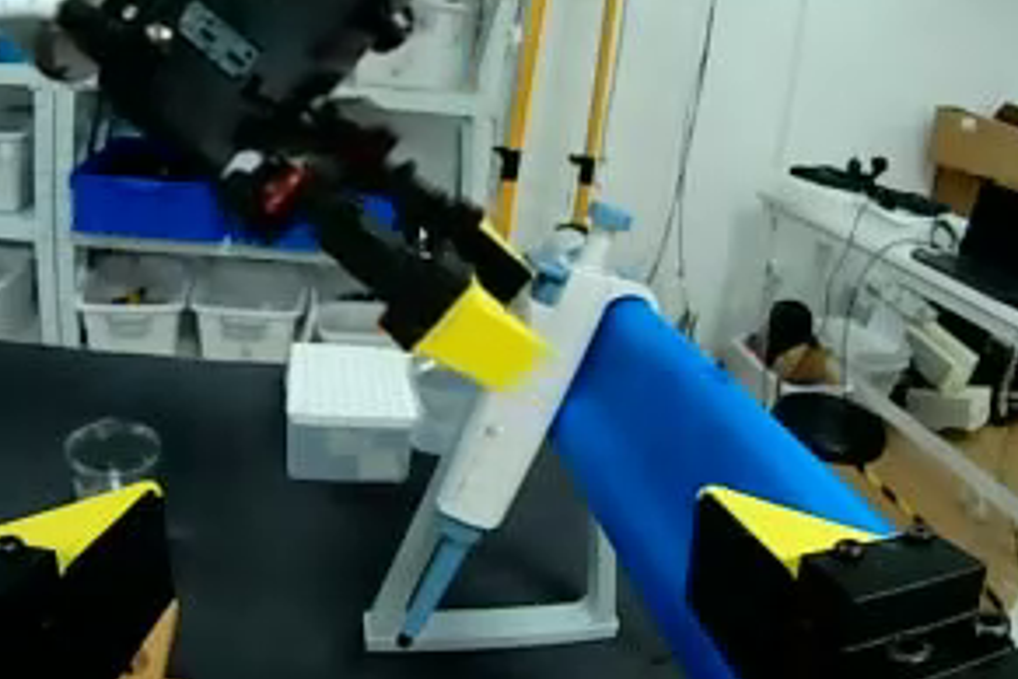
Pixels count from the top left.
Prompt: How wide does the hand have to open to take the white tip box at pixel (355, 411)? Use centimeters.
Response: 10.6

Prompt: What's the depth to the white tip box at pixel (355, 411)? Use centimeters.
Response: 57.3

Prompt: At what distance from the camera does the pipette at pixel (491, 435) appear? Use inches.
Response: 11.4

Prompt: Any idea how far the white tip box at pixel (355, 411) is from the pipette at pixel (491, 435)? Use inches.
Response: 11.9

